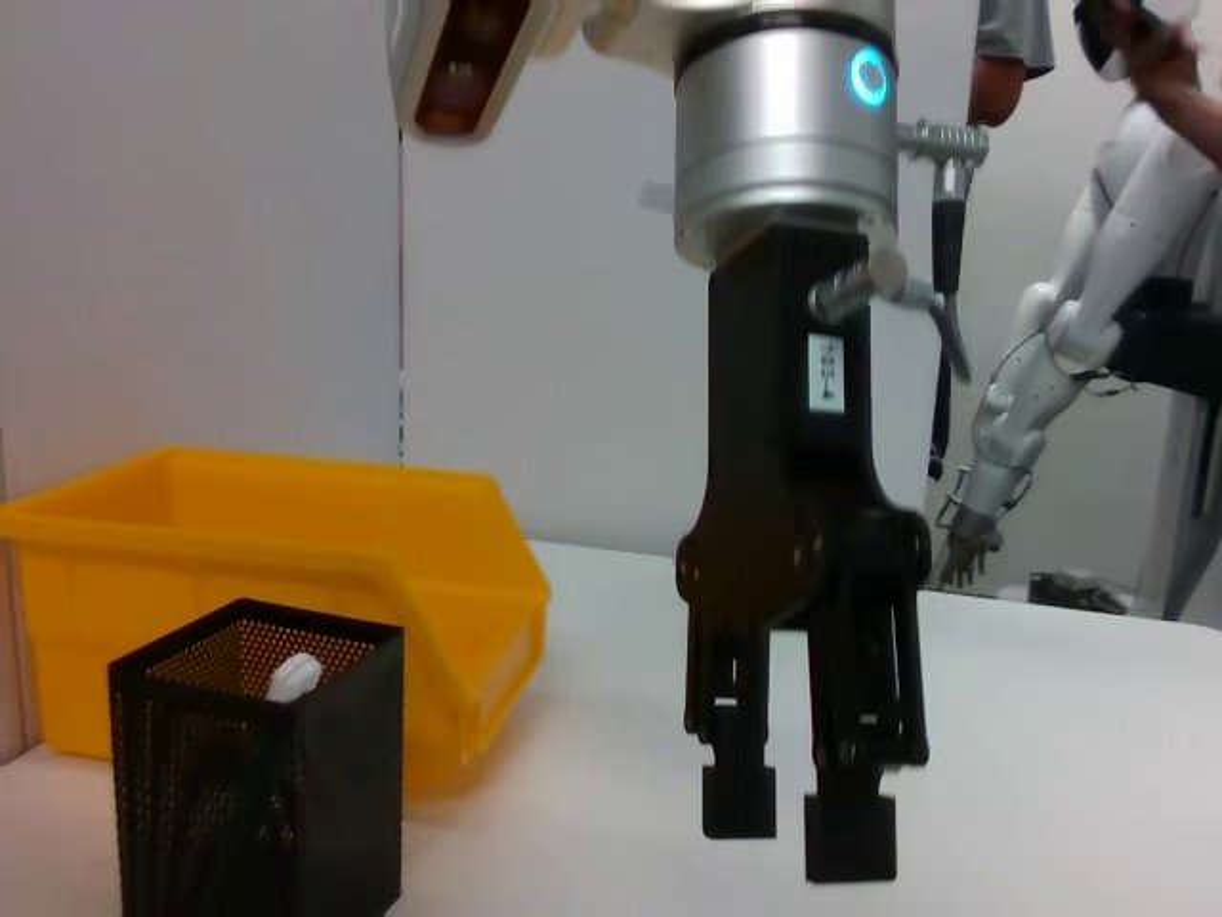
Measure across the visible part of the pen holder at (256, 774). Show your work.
Actual size ≈ 9.8 cm
Opposite edges: (113, 757), (403, 757)
Size in the image = 403 - 113 = 290 px
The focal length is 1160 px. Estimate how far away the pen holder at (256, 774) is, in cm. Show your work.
Distance = focal length × actual size / size in the image = 1160 × 9.8 / 290 = 39.2 cm
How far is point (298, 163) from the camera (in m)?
0.74
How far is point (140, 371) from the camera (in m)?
0.61
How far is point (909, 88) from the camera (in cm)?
78.6
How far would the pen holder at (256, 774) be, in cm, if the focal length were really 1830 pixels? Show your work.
Distance = focal length × actual size / size in the image = 1830 × 9.8 / 290 = 61.8 cm
